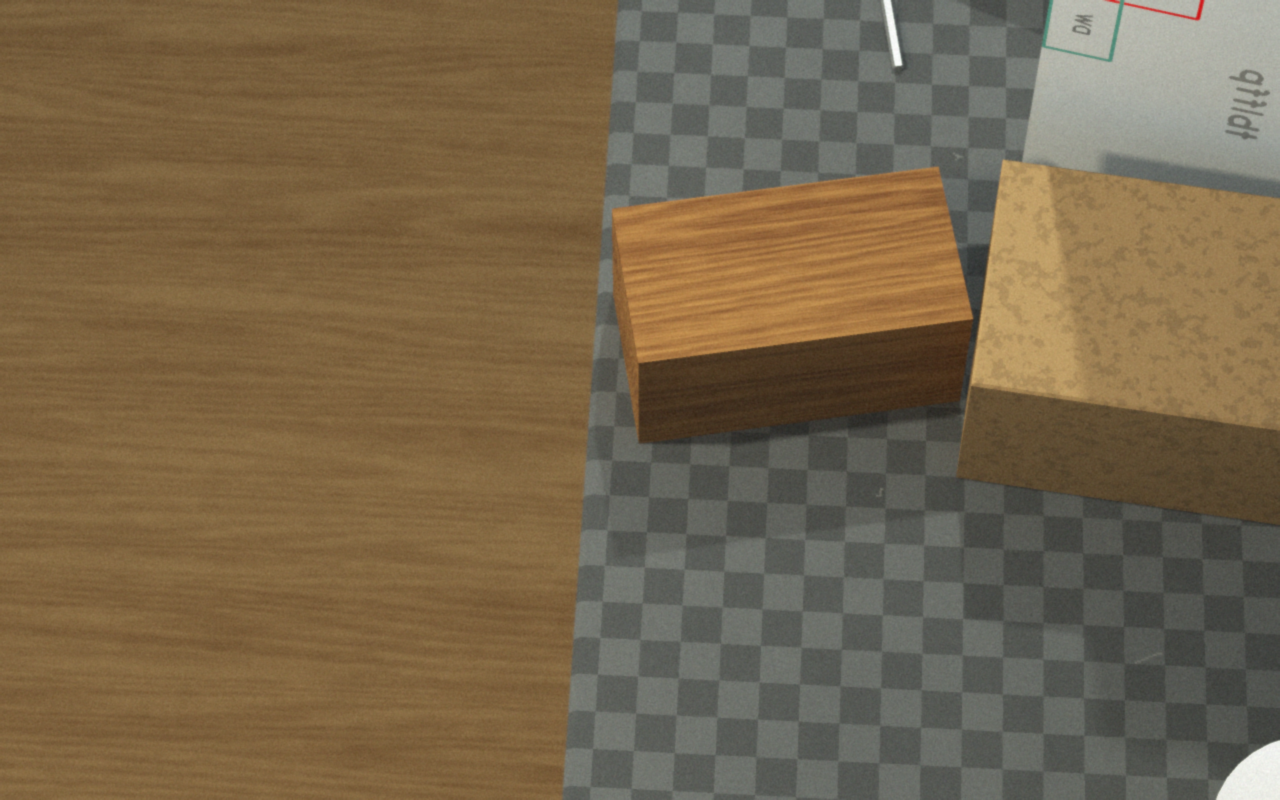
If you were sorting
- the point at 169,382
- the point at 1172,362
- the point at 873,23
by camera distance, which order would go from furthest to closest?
the point at 169,382 → the point at 873,23 → the point at 1172,362

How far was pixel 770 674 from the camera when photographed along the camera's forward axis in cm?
101.5

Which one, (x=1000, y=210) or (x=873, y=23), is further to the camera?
(x=873, y=23)

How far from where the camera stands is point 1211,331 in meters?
1.004

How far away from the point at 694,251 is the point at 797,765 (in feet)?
0.496

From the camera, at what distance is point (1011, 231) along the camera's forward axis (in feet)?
3.348

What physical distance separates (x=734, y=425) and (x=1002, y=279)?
9.4 cm

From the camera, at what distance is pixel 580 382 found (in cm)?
210.6

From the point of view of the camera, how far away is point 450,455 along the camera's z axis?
2083 mm

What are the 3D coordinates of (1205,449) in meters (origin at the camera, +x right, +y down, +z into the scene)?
(0.161, 0.014, 1.006)

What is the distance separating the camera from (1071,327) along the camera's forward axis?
39.56 inches

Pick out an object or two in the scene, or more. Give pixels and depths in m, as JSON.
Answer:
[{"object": "block", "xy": [790, 304], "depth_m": 1.018}]

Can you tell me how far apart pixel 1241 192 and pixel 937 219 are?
0.323 ft

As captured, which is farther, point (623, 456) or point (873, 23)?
point (873, 23)

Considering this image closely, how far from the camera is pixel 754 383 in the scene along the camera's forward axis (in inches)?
40.54

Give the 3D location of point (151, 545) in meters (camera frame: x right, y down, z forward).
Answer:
(-0.283, 0.084, 2.054)

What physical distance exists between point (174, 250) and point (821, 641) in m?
1.191

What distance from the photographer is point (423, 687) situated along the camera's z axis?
2.010 meters
